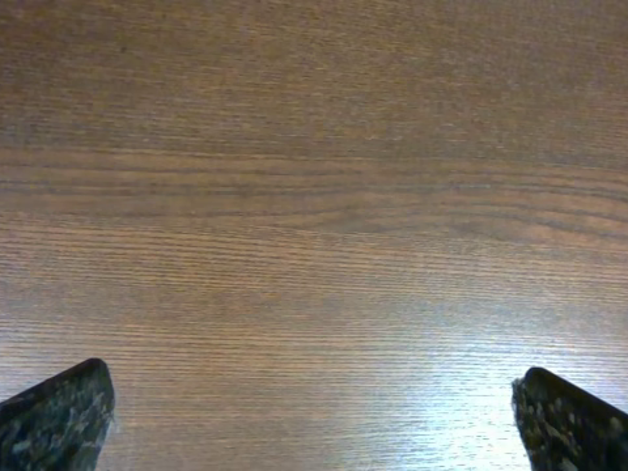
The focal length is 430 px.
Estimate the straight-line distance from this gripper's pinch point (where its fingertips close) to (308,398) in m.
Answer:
0.136

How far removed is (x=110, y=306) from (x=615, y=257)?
27.7cm

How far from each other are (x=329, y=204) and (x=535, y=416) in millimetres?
144

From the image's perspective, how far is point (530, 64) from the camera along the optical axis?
22.8cm

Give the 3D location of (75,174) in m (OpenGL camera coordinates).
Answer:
(-0.110, 0.028, -0.198)

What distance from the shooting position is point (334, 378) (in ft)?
0.730

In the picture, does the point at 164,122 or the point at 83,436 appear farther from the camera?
the point at 164,122

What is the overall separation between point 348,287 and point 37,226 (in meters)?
0.150

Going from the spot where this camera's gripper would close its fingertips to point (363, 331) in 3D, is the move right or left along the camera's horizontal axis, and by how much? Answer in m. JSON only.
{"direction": "right", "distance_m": 0.024}

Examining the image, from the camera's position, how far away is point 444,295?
0.228 meters

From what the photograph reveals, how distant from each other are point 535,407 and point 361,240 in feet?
0.450

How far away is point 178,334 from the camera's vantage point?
0.687ft

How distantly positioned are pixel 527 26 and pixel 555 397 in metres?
0.216

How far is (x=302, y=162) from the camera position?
0.698 ft

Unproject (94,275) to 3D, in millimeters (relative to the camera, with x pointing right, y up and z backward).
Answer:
(-103, -19, -202)

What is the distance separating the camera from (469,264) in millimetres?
230

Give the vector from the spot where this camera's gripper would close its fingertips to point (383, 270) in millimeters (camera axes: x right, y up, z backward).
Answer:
(35, 16, -128)

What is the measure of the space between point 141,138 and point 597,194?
248 mm

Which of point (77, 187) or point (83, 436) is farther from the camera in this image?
point (77, 187)

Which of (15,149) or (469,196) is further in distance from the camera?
(469,196)

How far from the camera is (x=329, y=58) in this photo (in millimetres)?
212

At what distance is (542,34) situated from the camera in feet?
0.748

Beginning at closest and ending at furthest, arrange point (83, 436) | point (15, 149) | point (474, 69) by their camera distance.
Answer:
point (83, 436) < point (15, 149) < point (474, 69)

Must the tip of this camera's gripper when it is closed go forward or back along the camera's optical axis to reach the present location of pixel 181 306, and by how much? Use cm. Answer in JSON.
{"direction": "forward", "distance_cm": 11.4}

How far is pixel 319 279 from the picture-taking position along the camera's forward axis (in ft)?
0.715

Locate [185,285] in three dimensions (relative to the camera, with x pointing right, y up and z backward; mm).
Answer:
(-63, -25, -208)

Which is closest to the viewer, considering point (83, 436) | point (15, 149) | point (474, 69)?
point (83, 436)
